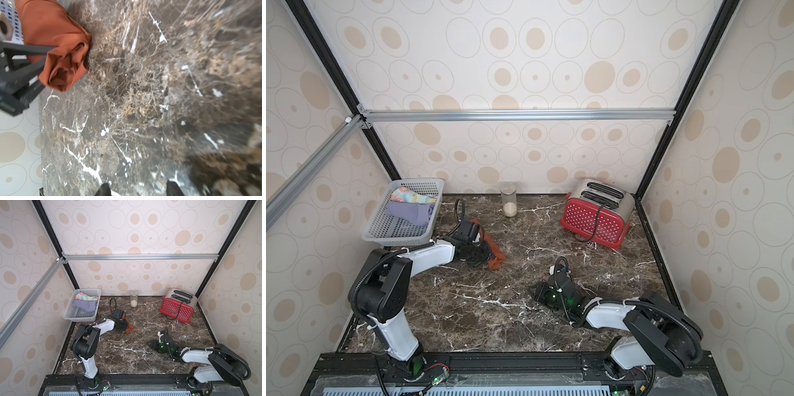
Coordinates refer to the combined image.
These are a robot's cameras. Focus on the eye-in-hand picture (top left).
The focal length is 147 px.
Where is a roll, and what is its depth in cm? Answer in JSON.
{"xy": [56, 37], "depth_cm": 20.8}
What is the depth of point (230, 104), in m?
0.082
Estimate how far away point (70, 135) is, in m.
0.292
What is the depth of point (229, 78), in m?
0.082
